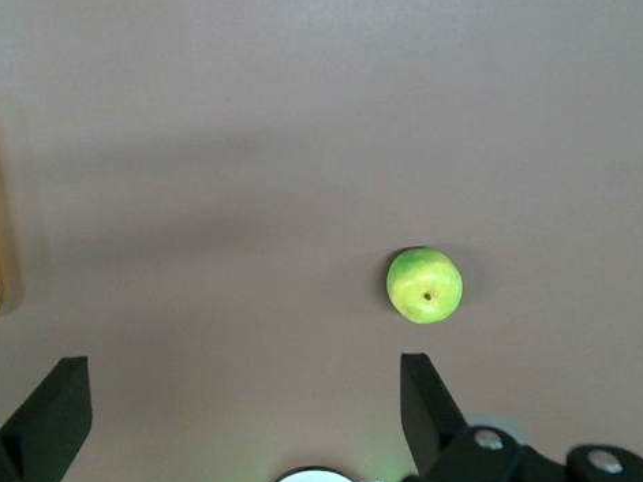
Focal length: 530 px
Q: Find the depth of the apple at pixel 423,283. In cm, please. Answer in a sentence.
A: From the lens, the apple at pixel 423,283 is about 57 centimetres away.
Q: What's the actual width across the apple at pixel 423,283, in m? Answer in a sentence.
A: A gripper closing on the apple at pixel 423,283 needs an opening of about 0.08 metres.
